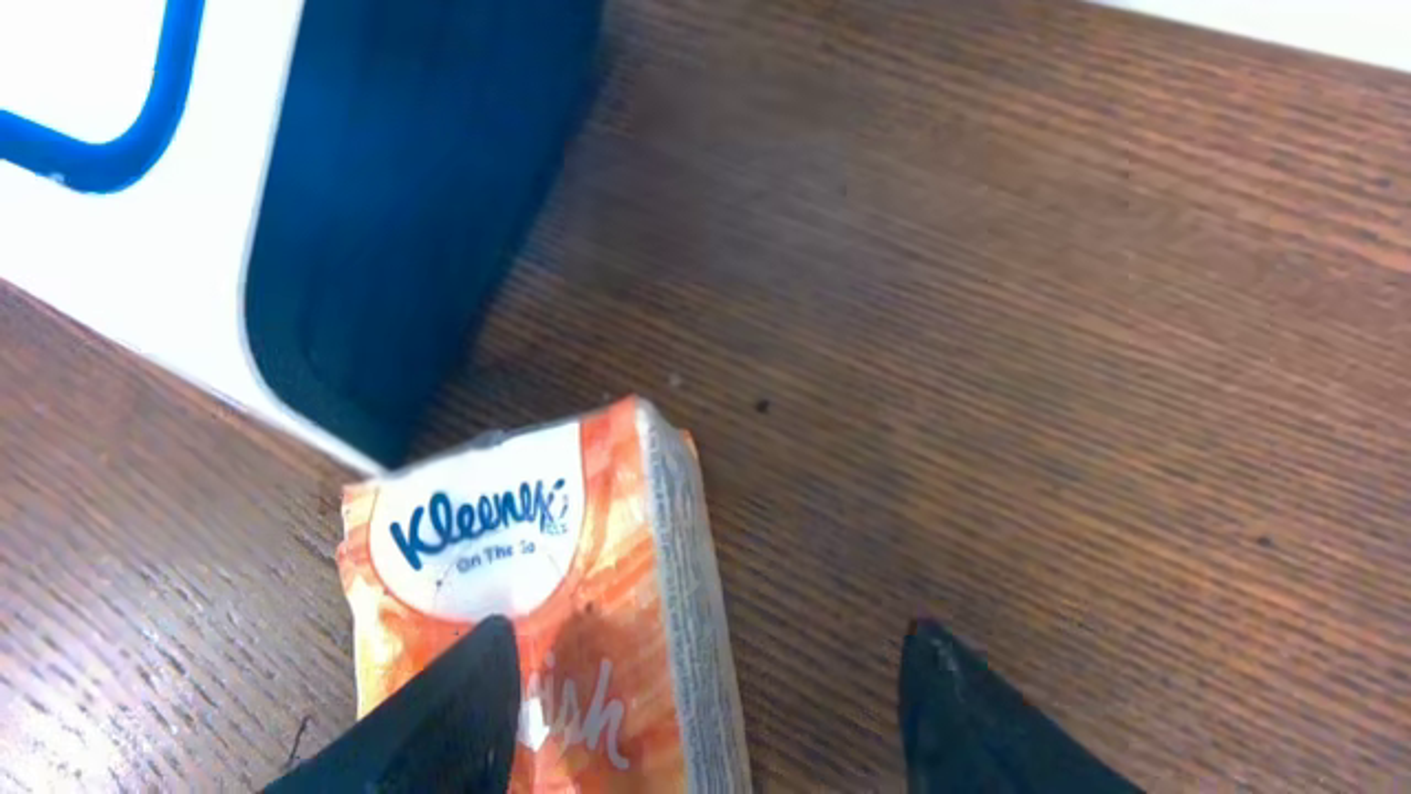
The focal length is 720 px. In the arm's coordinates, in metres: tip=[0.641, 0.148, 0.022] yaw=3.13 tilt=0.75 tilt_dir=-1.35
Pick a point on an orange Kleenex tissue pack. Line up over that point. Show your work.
Orange Kleenex tissue pack: pixel (552, 563)
Where the gripper would land: (697, 657)
Offset right in the image ≈ -0.019 m
Offset up in the image ≈ 0.012 m
Image right, in the arm's axes = (cos(yaw), sin(yaw)) = (cos(3.13), sin(3.13)) = (-1.000, 0.012)
Image up, in the arm's axes = (-sin(yaw), cos(yaw)) = (-0.012, -1.000)
Move = offset right × image right + offset up × image up = -0.019 × (-1.000, 0.012) + 0.012 × (-0.012, -1.000) = (0.019, -0.012) m
New position = tip + move = (0.641, 0.148) + (0.019, -0.012) = (0.660, 0.136) m
Distance to move = √(0.019² + (-0.012)²) = 0.022 m
Lined up to begin with (within 0.02 m)? 0.022 ≥ 0.02, so no
